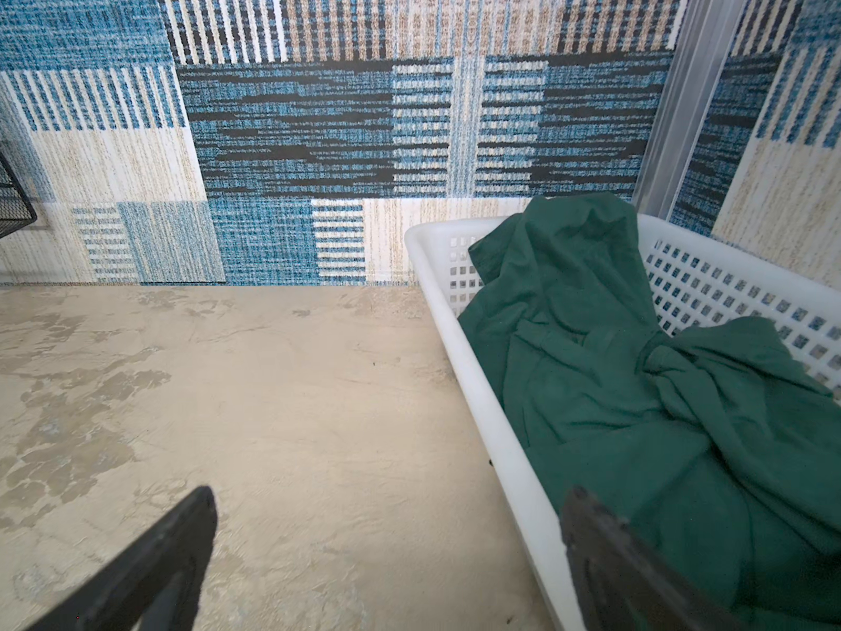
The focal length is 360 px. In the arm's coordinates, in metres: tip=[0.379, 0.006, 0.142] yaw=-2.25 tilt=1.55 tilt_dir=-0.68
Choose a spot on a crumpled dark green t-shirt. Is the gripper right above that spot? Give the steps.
Crumpled dark green t-shirt: pixel (656, 415)
Spot straight below the gripper: below the picture
Gap right in the picture ≈ 0.184 m
Gap up in the picture ≈ 0.122 m
Picture right, in the arm's axes = (cos(yaw), sin(yaw)) = (cos(-2.25), sin(-2.25)) = (-0.628, -0.778)
Picture up, in the arm's axes = (-sin(yaw), cos(yaw)) = (0.778, -0.628)
Move = gap right · picture right + gap up · picture up = 0.184 · (-0.628, -0.778) + 0.122 · (0.778, -0.628) = (-0.021, -0.220) m
New position = tip + move = (0.379, 0.006) + (-0.021, -0.220) = (0.358, -0.214) m
Length of the move = √((-0.021)² + (-0.220)²) = 0.221 m
Lined up (within 0.02 m)? 0.221 ≥ 0.02, so no
